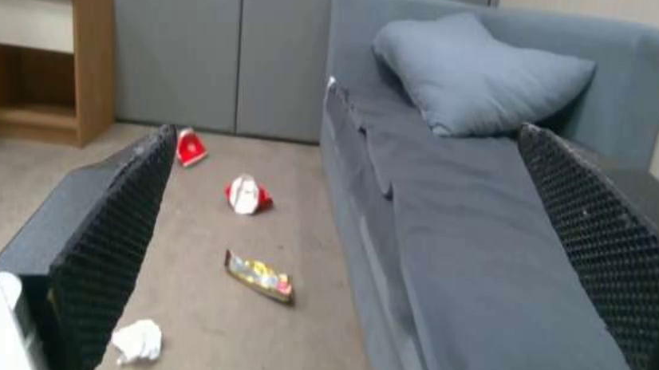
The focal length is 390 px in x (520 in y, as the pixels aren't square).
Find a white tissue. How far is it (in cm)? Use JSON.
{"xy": [137, 340], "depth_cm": 69.4}
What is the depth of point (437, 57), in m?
1.198
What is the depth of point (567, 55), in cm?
124.4
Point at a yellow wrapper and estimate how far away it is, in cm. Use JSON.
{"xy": [276, 285], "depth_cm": 93.1}
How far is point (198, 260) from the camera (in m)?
0.995
